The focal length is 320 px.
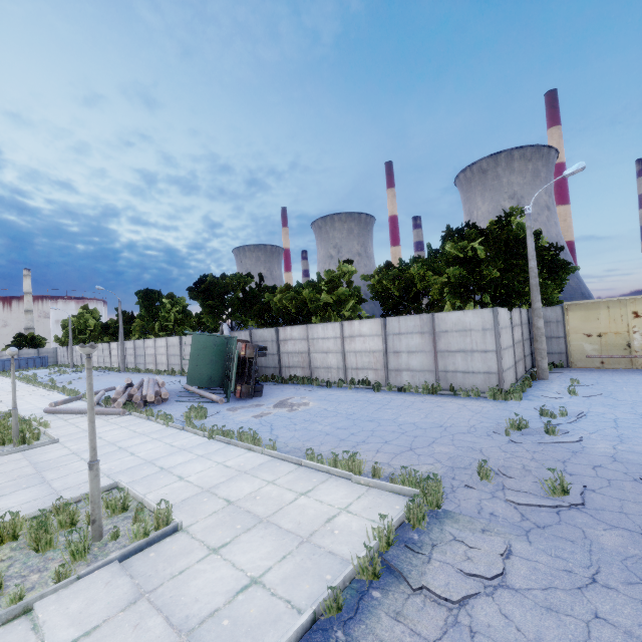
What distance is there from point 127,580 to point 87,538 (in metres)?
1.25

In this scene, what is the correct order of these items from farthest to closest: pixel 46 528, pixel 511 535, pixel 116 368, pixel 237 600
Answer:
pixel 116 368 > pixel 46 528 > pixel 511 535 > pixel 237 600

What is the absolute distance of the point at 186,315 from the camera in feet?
138

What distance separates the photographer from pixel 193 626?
12.1 ft

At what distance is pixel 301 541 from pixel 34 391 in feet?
103

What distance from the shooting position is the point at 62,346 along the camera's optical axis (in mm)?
66688

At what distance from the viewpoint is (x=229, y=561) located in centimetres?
473

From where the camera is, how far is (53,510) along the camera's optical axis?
626cm

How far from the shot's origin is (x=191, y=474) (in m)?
7.84

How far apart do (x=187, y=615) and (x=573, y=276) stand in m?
94.7

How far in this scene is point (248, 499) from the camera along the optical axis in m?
6.49

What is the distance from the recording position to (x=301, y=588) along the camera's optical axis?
163 inches

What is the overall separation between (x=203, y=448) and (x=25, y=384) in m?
34.6

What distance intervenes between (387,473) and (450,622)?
143 inches

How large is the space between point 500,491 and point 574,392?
30.8 ft

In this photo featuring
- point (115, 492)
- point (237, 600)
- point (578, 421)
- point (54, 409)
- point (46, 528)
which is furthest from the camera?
point (54, 409)

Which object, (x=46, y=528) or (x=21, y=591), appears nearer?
(x=21, y=591)

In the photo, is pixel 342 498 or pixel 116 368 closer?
pixel 342 498

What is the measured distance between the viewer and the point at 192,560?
15.8ft

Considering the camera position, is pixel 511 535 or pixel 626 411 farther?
pixel 626 411

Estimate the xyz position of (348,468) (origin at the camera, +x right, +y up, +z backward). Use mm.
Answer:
(618, -3313, -7188)

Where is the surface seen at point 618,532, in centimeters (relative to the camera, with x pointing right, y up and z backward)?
(440, -313, -475)

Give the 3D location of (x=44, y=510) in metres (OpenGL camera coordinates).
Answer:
(-5.06, -3.46, -5.88)
